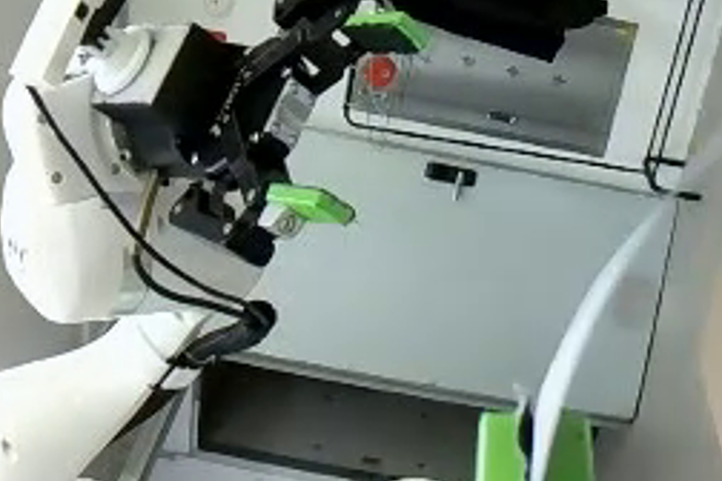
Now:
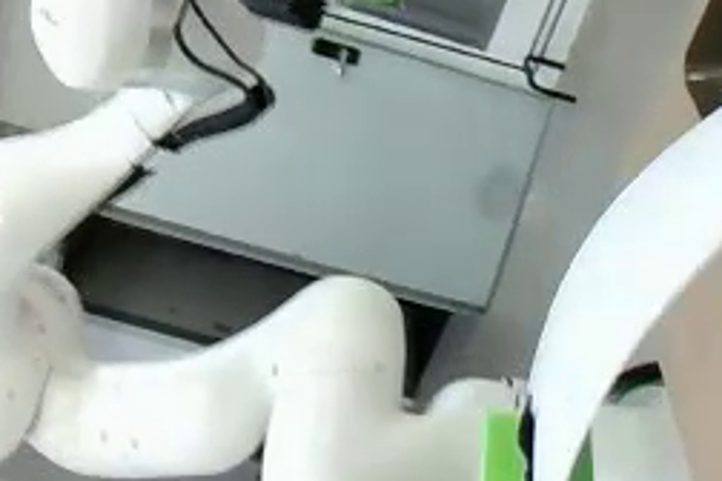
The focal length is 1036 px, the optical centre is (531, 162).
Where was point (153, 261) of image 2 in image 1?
[291, 401]
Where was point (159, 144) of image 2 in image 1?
[174, 363]
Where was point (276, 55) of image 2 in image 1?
[391, 185]
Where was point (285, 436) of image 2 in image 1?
out of view
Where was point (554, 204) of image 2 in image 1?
[689, 308]
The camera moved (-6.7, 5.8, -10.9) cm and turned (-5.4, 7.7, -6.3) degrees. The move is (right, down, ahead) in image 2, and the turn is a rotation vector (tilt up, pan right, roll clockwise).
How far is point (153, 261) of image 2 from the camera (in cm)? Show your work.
Match in image 1: (291, 401)
Lens distortion: too large to triangulate
Estimated depth: about 528.3 cm
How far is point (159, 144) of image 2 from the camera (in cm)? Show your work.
Match in image 1: (174, 363)
Lens distortion: too large to triangulate
Estimated depth: about 80.2 cm
